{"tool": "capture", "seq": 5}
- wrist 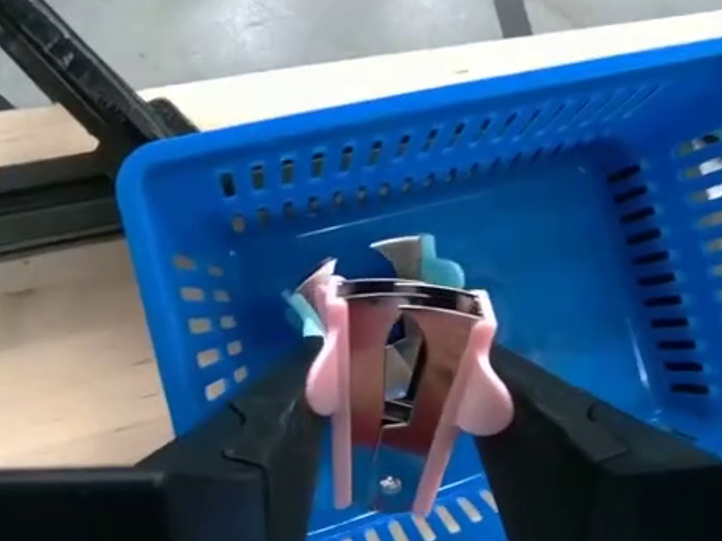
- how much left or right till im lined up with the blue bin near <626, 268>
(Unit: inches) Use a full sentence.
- The horizontal offset in the image from the tool tip to the blue bin near <626, 268> is 3.2 inches right.
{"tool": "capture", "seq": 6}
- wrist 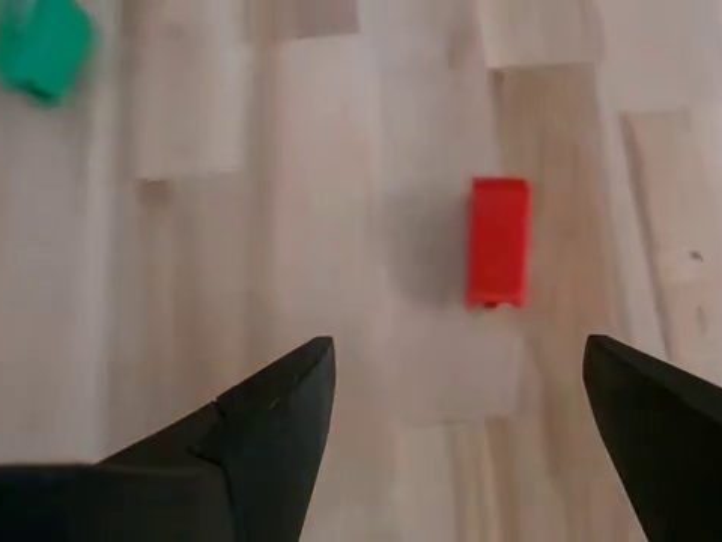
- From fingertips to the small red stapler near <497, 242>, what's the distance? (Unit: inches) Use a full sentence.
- The distance from the fingertips to the small red stapler near <497, 242> is 1.8 inches.
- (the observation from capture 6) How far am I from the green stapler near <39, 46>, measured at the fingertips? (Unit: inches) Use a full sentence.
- The green stapler near <39, 46> is located 6.8 inches from the end effector's fingertips.
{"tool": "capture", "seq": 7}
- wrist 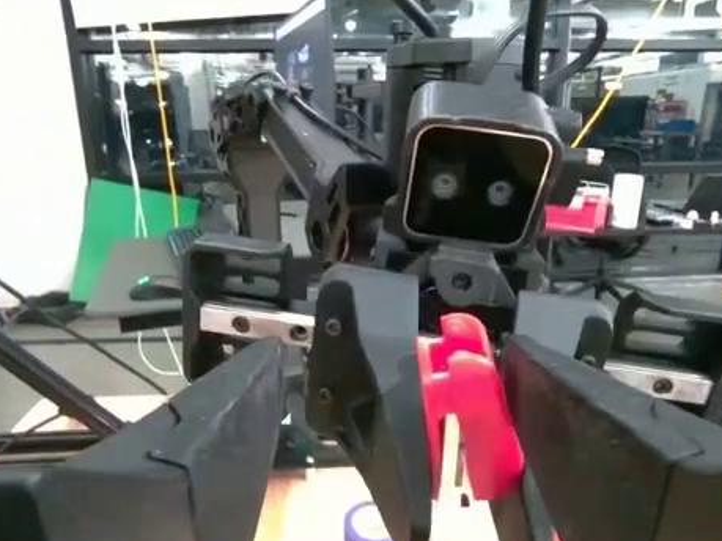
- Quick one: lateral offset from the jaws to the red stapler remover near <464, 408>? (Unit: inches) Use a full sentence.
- The arm's lateral step to align the jaws with the red stapler remover near <464, 408> is 0.5 inches right.
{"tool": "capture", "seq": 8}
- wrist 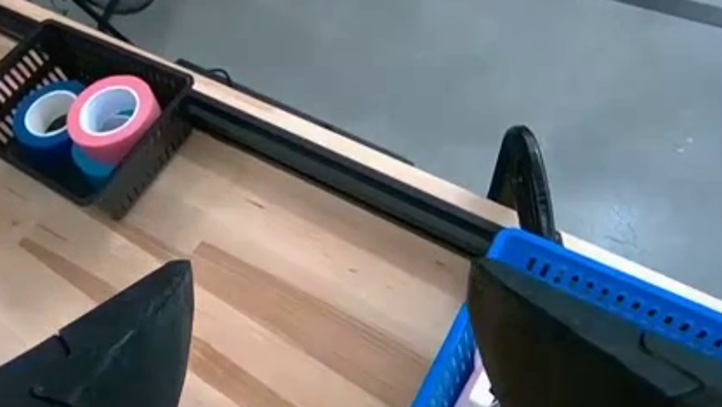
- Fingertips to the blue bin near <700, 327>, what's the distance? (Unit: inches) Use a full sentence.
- The separation between the fingertips and the blue bin near <700, 327> measures 9.2 inches.
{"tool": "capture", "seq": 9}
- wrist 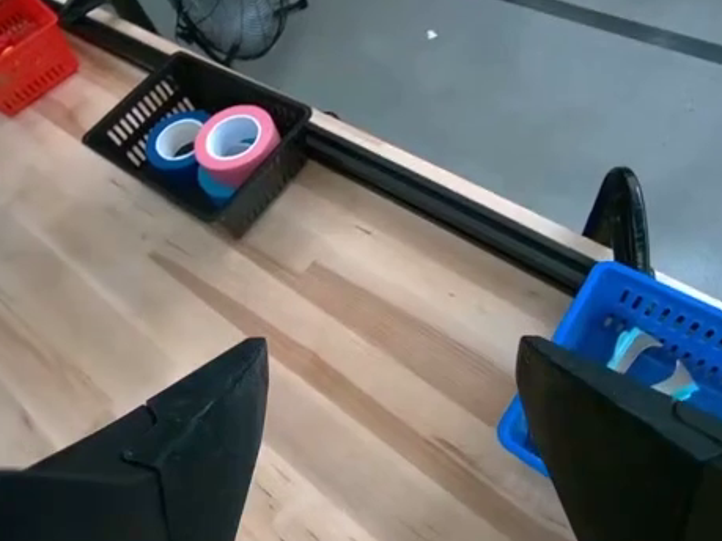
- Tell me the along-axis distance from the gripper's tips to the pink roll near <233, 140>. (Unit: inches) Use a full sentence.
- Projected onto the approach axis, the distance from the fingertips to the pink roll near <233, 140> comes to 12.0 inches.
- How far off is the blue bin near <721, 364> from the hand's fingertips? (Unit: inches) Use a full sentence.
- Measured at the fingertips, my distance to the blue bin near <721, 364> is 9.3 inches.
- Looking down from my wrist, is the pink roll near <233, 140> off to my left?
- Yes.
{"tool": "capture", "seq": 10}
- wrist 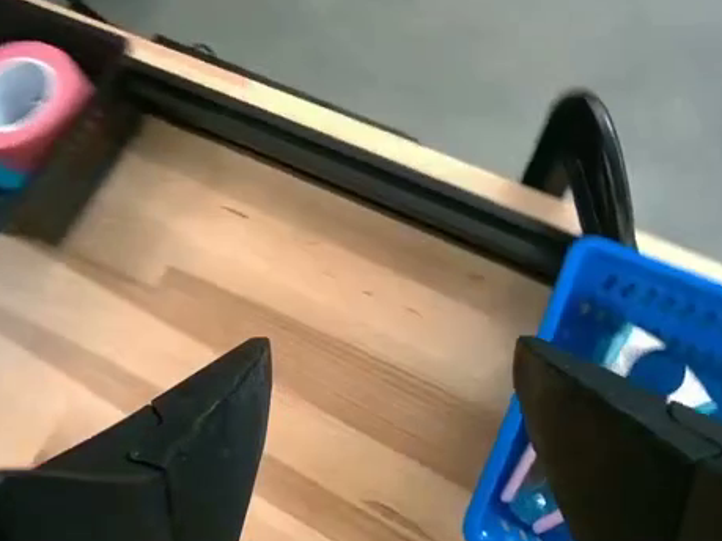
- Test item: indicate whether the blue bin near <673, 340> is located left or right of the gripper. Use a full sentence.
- With the gripper as reference, the blue bin near <673, 340> sits to the right.
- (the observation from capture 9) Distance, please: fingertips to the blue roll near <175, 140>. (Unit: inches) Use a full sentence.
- The distance separating the blue roll near <175, 140> from the fingertips is 15.0 inches.
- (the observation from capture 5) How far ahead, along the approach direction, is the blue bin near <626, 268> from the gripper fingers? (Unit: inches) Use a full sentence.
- Counting only the direction the gripper points, the blue bin near <626, 268> is ahead of the jaw tips by 2.4 inches.
